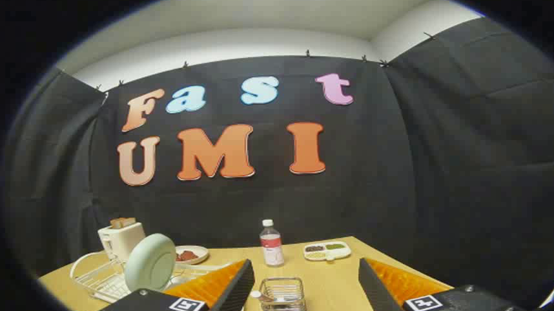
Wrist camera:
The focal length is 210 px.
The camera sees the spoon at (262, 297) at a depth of 0.28 meters.
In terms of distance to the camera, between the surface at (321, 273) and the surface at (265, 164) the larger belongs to the surface at (265, 164).
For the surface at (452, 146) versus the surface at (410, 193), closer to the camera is the surface at (452, 146).
